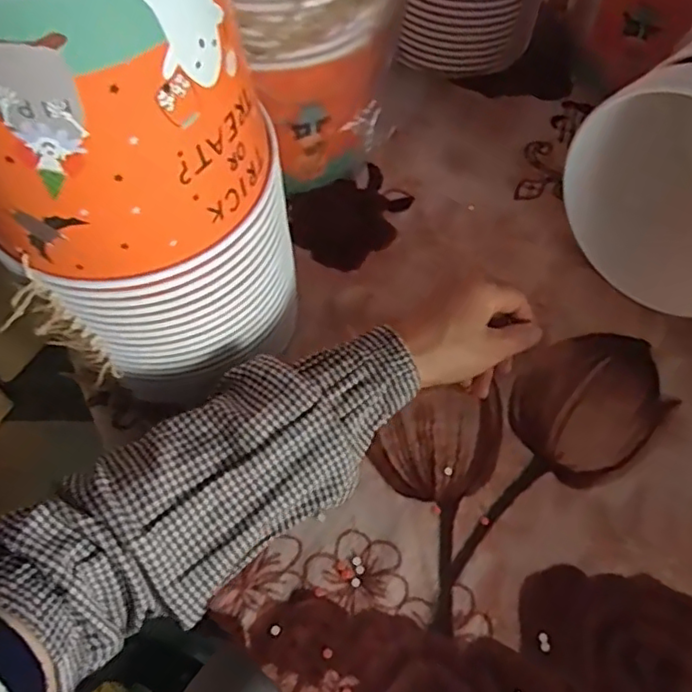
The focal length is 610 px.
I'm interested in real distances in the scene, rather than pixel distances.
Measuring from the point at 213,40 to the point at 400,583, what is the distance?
30.5 cm

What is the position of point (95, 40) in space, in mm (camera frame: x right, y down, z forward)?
(-84, -103, 219)

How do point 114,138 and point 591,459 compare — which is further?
point 591,459

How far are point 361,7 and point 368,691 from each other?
41.4 cm

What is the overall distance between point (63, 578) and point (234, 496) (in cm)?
9.1

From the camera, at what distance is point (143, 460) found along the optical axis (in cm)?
34.1

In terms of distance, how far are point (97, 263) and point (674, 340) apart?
0.400m

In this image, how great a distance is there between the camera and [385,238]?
51.0 cm

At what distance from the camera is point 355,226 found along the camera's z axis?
0.514 m

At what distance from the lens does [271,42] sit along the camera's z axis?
1.275 ft

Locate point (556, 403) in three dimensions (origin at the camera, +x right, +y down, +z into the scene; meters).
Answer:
(0.152, 0.042, 0.428)

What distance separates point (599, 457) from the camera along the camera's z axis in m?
0.408

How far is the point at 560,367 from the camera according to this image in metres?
0.443

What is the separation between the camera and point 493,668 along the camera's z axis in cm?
34.4

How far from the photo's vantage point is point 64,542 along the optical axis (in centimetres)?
30.9

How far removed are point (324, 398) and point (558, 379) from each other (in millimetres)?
186

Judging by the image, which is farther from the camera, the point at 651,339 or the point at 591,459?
the point at 651,339

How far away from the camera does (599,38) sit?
1.840 feet

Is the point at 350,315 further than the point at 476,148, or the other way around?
the point at 476,148

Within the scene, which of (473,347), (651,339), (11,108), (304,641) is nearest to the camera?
(11,108)

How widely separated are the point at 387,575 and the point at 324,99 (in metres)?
0.330

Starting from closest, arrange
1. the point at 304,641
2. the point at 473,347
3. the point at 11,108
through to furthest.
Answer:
the point at 11,108, the point at 304,641, the point at 473,347

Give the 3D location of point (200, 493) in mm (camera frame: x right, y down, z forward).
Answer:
(-79, 82, 335)
